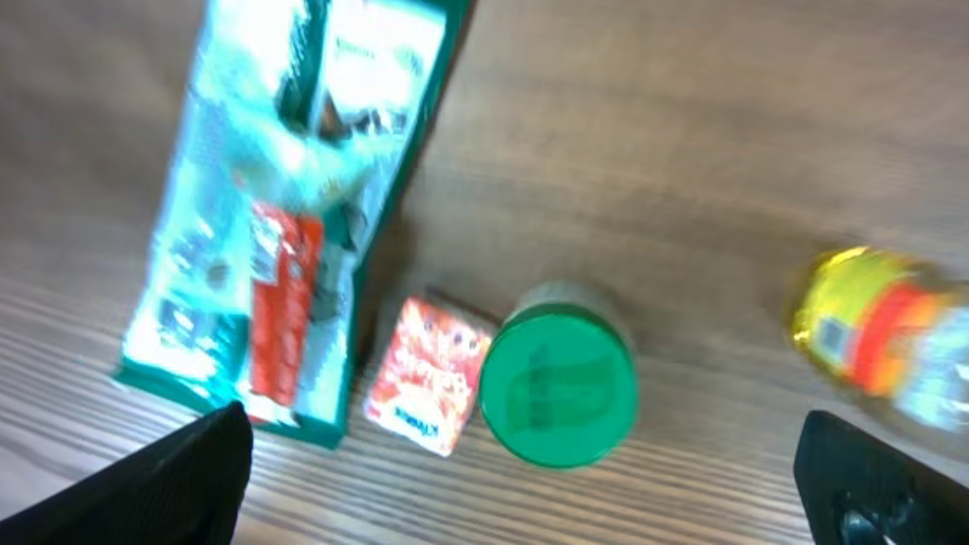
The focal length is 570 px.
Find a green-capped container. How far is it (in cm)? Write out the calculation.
Pixel: (557, 397)
Opposite edges: (482, 374), (636, 374)
Size in the image = 636 − 482 = 154 px
True size ≈ 6.2 cm
Depth = focal length × true size ÷ size in the image = 570 × 6.2 ÷ 154 = 22.9 cm
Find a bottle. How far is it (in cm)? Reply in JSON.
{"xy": [957, 362], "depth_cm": 17.2}
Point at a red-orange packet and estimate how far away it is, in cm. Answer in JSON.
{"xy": [426, 381], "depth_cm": 29.7}
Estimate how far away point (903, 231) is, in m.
0.28
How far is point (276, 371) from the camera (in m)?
0.30
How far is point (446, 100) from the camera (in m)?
0.31
